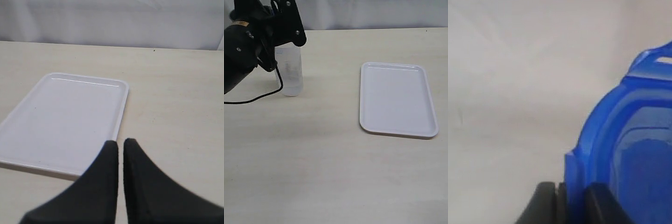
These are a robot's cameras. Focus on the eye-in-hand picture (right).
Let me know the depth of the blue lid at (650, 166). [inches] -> 6.1
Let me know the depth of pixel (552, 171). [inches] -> 18.0
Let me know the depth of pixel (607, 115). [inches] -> 5.5
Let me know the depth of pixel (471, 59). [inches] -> 16.4
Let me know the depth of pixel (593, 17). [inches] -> 16.7
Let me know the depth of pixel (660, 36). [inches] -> 17.4
